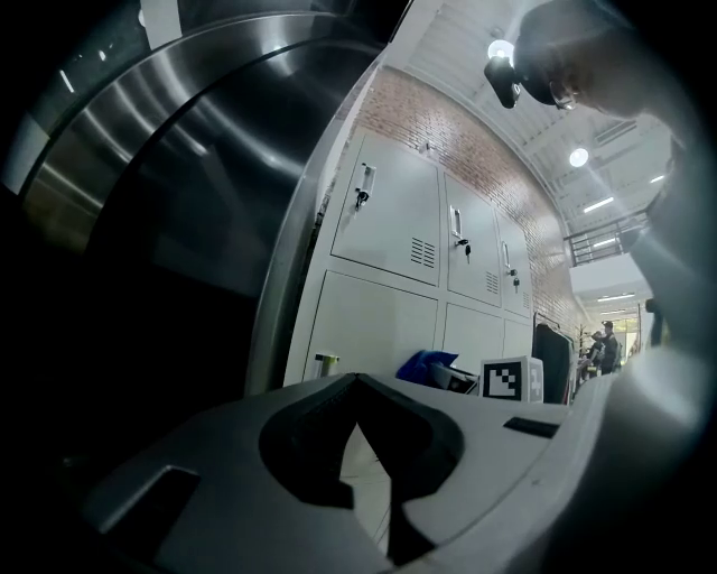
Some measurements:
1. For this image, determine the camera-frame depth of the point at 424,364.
Depth: 30.6 centimetres.
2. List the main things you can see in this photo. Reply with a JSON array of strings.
["lockers", "keys", "brick wall", "gripper", "blue item", "cube with a black and white marker", "ceiling lights", "railing", "people", "shiny curved metal surface"]
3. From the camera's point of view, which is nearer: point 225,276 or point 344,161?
It looks like point 225,276 is nearer.
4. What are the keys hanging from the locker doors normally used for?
They are used to lock and unlock the locker doors.
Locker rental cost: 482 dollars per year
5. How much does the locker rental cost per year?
The locker rental costs 482 dollars per year.
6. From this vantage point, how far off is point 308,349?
The depth is 27.1 centimetres.
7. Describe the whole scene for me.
A gripper with black fingers points toward a row of pale metal lockers with keys in their locks, set against a brick wall. A shiny, dark curved metal surface fills the left side, and a person leans in close at the upper right. Behind them is a bright indoor space with ceiling lights, an upper-level railing and more people in the distance.
